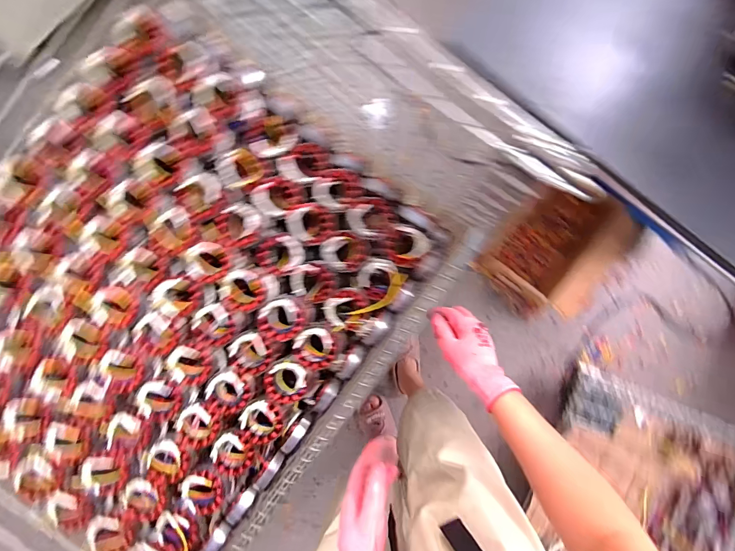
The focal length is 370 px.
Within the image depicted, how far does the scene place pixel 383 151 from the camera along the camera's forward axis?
1.14 metres

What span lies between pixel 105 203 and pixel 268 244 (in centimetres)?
30.5

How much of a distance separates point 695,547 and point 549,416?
0.45m

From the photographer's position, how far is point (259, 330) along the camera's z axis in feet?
2.39

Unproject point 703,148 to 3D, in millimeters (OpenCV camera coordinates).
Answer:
(499, -188, 517)

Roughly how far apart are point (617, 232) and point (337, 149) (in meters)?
0.80

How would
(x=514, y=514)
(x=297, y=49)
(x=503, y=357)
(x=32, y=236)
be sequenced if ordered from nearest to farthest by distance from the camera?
(x=514, y=514), (x=32, y=236), (x=297, y=49), (x=503, y=357)

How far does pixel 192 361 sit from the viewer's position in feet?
2.50

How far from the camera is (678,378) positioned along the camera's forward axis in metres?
1.08

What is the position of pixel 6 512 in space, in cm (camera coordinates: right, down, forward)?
(-66.6, 44.1, 70.8)

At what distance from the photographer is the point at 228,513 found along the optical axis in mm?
758

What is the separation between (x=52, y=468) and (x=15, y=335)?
0.866 ft

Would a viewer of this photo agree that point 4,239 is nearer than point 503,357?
Yes

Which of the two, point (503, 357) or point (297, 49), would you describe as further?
point (503, 357)

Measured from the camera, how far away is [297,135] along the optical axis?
781 millimetres

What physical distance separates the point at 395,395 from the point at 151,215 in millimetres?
799

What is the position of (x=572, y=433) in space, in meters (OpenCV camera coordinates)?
(0.568, 0.435, 0.963)

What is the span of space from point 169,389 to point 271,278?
0.964ft

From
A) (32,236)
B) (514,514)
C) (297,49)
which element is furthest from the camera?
(297,49)

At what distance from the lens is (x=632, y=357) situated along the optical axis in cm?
109.7

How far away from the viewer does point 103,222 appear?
0.74 meters

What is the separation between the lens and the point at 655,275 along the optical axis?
1.08 m

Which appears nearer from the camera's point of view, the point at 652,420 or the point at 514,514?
the point at 514,514
